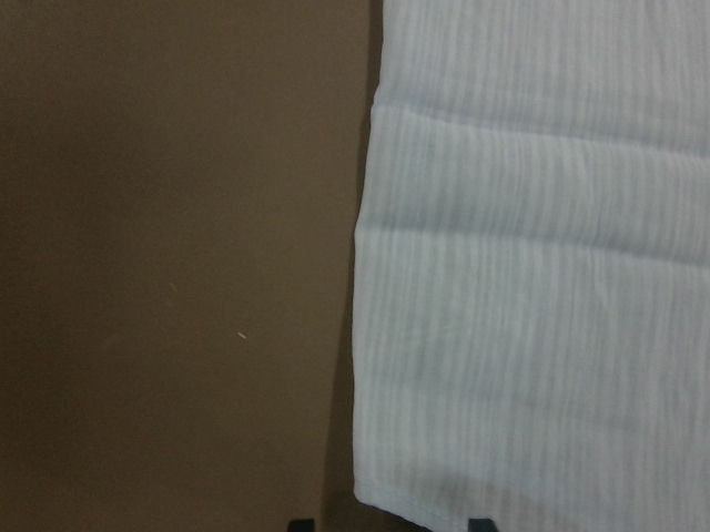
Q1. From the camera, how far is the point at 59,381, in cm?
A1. roughly 15.7 cm

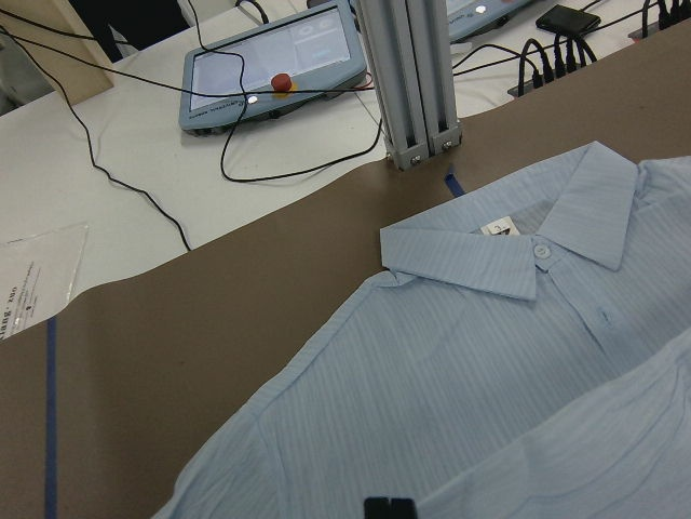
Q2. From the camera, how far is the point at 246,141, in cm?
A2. roughly 74.1 cm

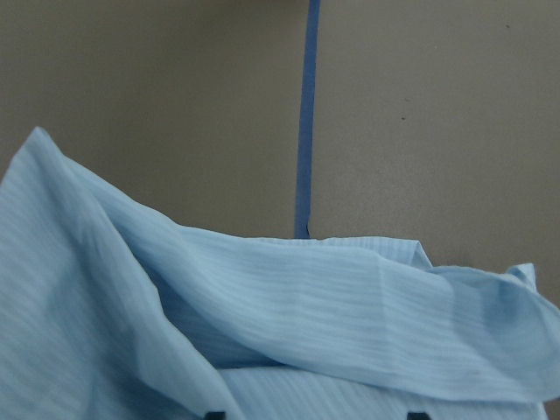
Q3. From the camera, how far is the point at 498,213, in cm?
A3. roughly 27.0 cm

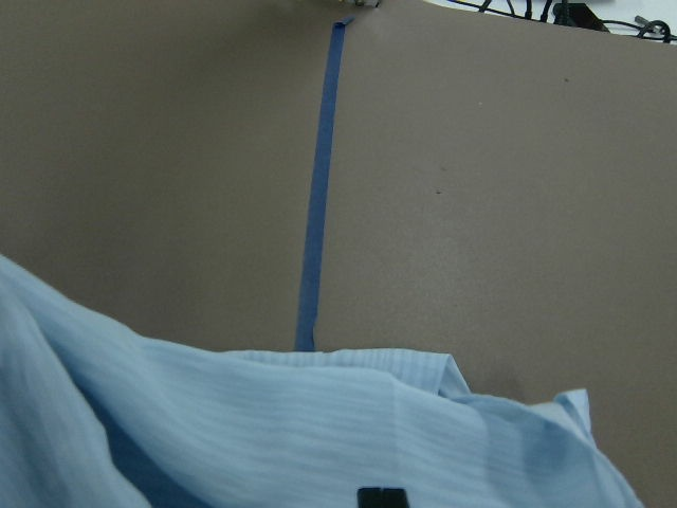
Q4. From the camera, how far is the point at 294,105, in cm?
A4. roughly 33.3 cm

